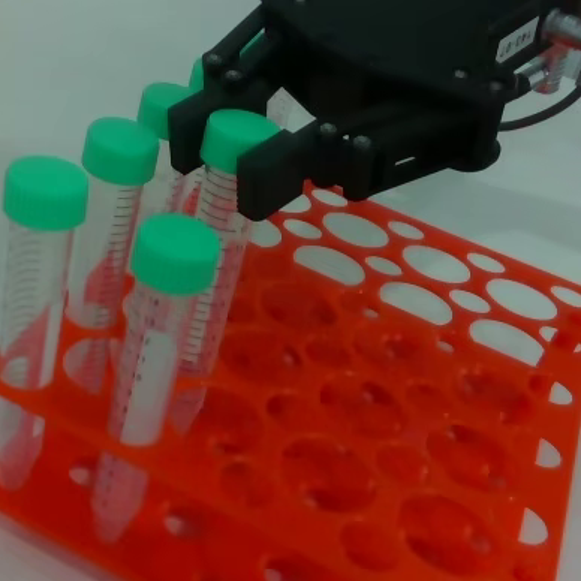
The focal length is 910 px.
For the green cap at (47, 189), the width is 0.8 inches.
